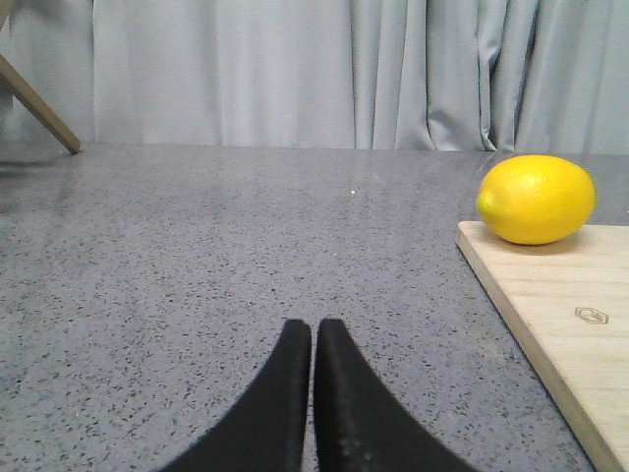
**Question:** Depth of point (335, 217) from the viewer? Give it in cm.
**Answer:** 45.3 cm or so.

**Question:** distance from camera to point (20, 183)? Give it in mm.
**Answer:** About 528 mm from the camera.

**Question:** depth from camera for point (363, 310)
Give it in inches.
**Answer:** About 12.0 in.

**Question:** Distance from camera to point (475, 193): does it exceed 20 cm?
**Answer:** yes

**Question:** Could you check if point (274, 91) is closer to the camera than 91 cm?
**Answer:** yes

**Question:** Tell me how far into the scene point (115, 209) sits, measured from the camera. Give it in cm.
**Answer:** About 46.0 cm.

